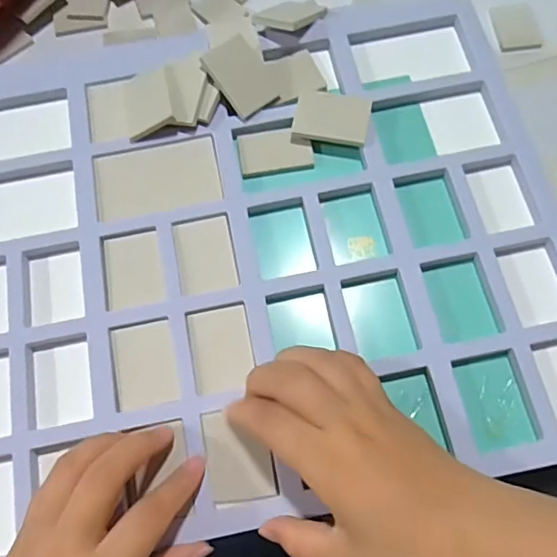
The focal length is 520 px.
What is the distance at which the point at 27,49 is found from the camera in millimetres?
532

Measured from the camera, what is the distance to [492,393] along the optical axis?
32.8cm

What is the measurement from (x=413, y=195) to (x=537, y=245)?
0.089m

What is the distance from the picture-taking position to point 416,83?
40.7 centimetres

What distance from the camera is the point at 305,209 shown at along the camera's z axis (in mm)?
367

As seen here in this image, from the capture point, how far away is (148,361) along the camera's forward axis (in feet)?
1.085

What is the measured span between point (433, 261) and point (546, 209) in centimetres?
9.1

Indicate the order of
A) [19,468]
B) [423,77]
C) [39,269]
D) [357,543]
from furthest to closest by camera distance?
[423,77]
[39,269]
[19,468]
[357,543]

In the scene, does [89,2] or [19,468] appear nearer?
[19,468]

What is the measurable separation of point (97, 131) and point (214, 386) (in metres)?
0.210

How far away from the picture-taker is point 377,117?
39.3cm

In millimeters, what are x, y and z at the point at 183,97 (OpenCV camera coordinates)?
(-69, -131, 377)

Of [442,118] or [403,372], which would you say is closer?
[403,372]

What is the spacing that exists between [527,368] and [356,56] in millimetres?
265

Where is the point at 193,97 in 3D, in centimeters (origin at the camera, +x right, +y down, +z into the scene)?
(-6.2, -13.2, 37.9)

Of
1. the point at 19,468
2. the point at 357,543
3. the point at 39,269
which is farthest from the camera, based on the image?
the point at 39,269

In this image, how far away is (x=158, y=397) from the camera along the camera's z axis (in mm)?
323

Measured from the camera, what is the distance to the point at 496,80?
403 mm

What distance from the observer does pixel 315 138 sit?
38.4 centimetres

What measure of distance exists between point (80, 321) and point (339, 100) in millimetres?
240

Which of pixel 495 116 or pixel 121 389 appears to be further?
pixel 495 116

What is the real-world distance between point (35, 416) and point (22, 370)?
3.1cm

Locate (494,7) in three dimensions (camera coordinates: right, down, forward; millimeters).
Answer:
(221, -276, 534)
